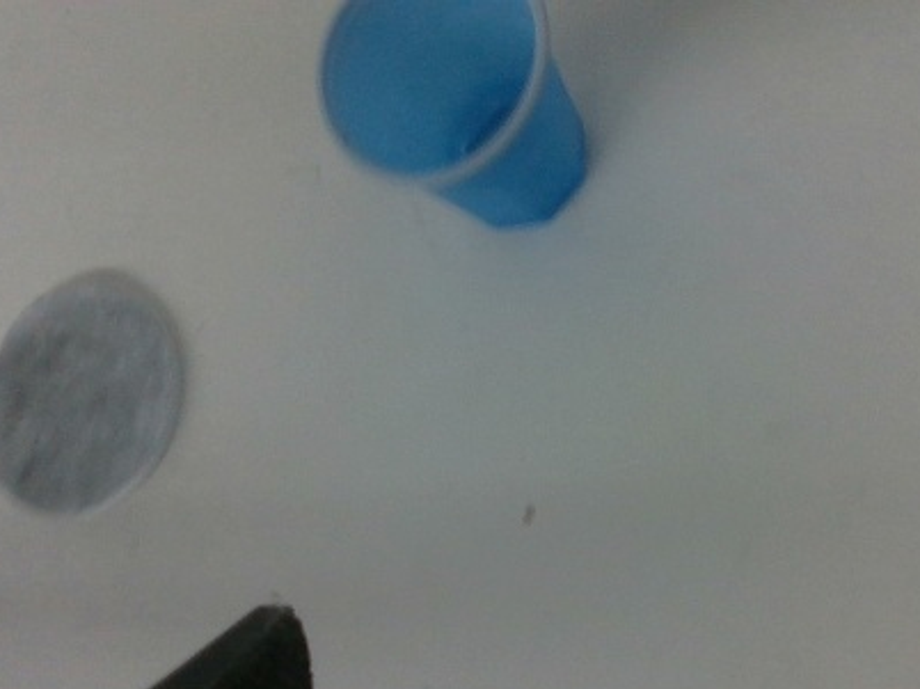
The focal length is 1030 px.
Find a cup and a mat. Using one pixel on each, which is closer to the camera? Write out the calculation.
Cup: at (451, 104), depth ≈ 34.3 cm
Mat: at (85, 390), depth ≈ 41.2 cm
Compare the depths: 34.3 < 41.2
Answer: cup
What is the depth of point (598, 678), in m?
0.328
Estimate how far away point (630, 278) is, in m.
0.348
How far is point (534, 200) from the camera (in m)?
0.338
